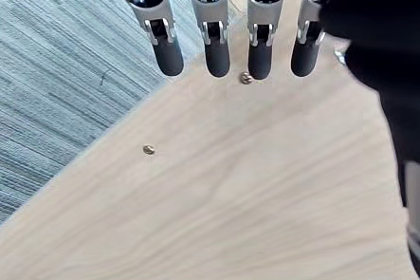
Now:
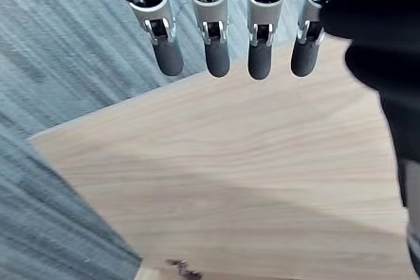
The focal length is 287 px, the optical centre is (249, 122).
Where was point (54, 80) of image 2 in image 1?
out of view
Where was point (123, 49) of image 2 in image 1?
[34, 152]
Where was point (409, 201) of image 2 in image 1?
on the gripper
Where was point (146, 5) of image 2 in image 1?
on the gripper
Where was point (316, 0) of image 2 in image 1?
on the gripper
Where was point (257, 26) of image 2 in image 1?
on the gripper
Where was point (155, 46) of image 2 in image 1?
on the gripper
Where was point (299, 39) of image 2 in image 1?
on the gripper
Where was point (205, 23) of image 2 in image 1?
on the gripper
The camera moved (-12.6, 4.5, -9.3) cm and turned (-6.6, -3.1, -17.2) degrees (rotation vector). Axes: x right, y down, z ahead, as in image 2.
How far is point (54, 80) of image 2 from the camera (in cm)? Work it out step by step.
Same point in image 1: out of view, so can't triangulate
Depth by eye ≈ 68.4 cm
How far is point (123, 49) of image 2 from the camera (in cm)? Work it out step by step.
Same point in image 1: (34, 152)
Lens distortion: small
With the camera's turn undone = (34, 152) rotated by (6.6, 3.1, 17.2) degrees = (61, 58)
Disparity in x = 61 - 123 = -62 px
Pixels from centre = 61 - 249 = -188 px
Depth = (focal length * move right - pixels from centre * move ahead) / disparity = (287 * (-12.6) - (-188) * (-9.3)) / (-62) = (-3616.2 - 1748.4) / (-62) = -5364.6 / (-62) = 86.5 cm
